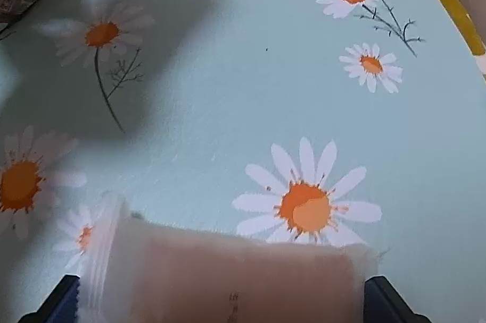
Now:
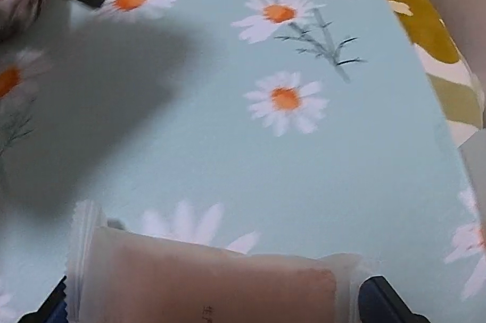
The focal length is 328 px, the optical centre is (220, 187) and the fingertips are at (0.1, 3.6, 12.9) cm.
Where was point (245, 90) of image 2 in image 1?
[337, 54]
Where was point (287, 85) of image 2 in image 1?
[370, 54]
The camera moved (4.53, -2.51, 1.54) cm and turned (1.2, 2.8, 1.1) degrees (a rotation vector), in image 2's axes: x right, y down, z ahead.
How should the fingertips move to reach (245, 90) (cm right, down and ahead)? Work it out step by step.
Same point in image 1: (337, 54)
Lens distortion: too large to triangulate
Depth by eye ≈ 15.6 cm
Right of the camera ≈ 1.2 cm
Down from the camera ≈ -4.8 cm
Offset = (right, down, depth) - fingertips = (1.2, -4.8, 15.6) - (0.1, 3.6, 12.9) = (1.1, -8.4, 2.7) cm
Is that point where the fingertips would close? no
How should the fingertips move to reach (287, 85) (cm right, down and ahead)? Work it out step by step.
Same point in image 1: (370, 54)
Lens distortion: too large to triangulate
Depth by eye ≈ 15.8 cm
Right of the camera ≈ 3.4 cm
Down from the camera ≈ -5.2 cm
Offset = (right, down, depth) - fingertips = (3.4, -5.2, 15.8) - (0.1, 3.6, 12.9) = (3.3, -8.8, 2.9) cm
Is that point where the fingertips would close? no
